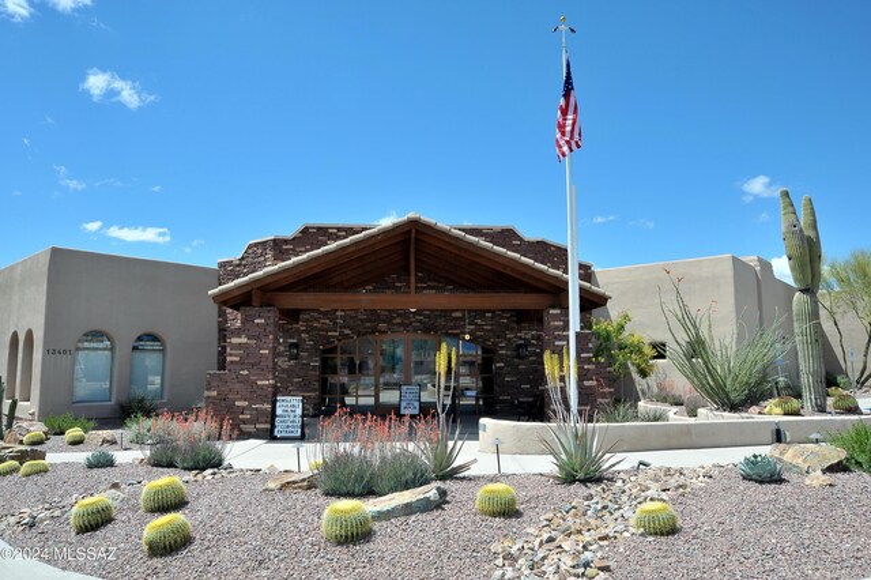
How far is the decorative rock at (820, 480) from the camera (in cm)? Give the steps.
Endpoints: (803, 481), (831, 479)
Actual span ≈ 32.5 cm
Span in pixels = √((831 − 803)² + (481 − 479)²) = 28 px
Focal length ≈ 590 px
Depth = focal length × actual span / span in pixels = 590 × 32.5 / 28 = 684.8 cm
